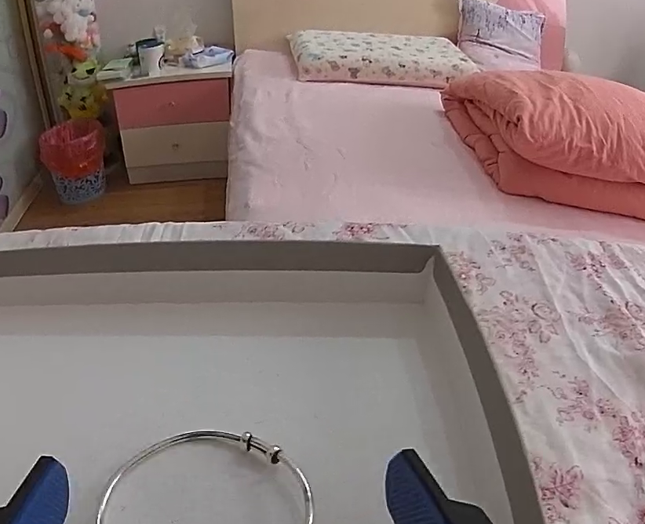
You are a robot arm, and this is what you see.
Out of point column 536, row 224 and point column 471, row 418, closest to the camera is point column 471, row 418.
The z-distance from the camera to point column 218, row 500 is 0.14 m.
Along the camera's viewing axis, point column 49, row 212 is 1.69 m out.
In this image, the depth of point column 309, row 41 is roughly 1.66 m.
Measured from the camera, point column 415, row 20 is 1.86 m away.
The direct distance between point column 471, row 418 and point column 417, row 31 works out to 2.05 m.
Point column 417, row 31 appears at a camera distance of 1.89 m.
